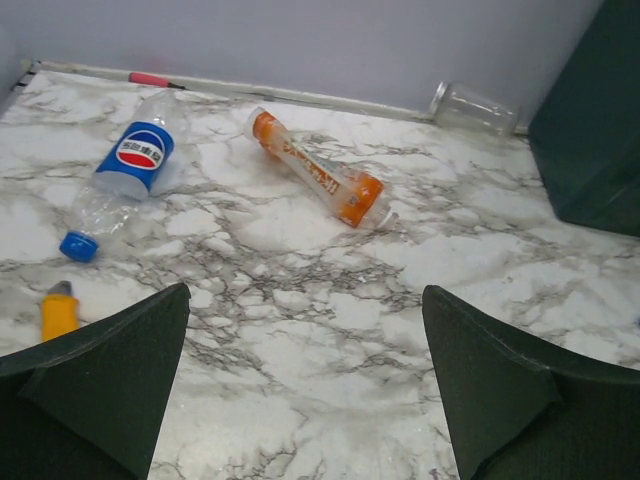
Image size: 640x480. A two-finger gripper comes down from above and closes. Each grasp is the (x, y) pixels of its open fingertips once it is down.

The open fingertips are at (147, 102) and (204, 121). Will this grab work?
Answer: No

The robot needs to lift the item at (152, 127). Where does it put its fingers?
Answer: [[103, 156], [182, 160]]

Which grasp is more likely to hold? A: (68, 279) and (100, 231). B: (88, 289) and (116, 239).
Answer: A

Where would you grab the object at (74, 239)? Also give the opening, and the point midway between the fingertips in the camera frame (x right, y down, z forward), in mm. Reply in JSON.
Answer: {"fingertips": [[55, 247], [113, 258]], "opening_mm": 58, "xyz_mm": [-242, 8, 393]}

